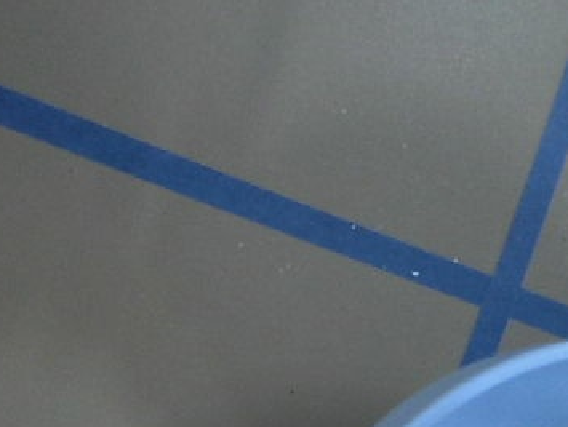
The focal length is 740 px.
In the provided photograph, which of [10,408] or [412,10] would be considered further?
[412,10]

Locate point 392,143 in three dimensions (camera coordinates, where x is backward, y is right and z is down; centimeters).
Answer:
(-22.2, 3.2, -2.0)

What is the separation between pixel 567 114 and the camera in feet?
0.769

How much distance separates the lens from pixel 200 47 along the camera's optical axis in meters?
0.209

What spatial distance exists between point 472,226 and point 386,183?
0.099 feet

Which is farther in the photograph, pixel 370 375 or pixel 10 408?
pixel 370 375

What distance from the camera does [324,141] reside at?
217 millimetres

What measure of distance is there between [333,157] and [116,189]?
6.3cm

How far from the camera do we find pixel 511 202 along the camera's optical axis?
231mm

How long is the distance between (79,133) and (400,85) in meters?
0.093

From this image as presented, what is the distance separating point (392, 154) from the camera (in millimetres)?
222

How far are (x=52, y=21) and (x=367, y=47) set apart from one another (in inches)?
3.47

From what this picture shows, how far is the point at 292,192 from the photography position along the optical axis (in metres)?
0.215

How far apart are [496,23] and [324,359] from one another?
11.2 cm

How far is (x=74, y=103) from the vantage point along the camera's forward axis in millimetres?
201

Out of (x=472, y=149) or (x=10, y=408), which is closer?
(x=10, y=408)

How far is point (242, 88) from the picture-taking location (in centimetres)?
21.1

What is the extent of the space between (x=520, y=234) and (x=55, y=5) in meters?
0.150

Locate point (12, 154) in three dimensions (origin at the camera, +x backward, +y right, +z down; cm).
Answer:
(-19.7, -7.3, -1.6)

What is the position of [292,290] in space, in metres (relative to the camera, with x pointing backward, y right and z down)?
(-0.216, 0.002, 0.022)

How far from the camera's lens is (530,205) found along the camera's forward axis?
0.762 ft
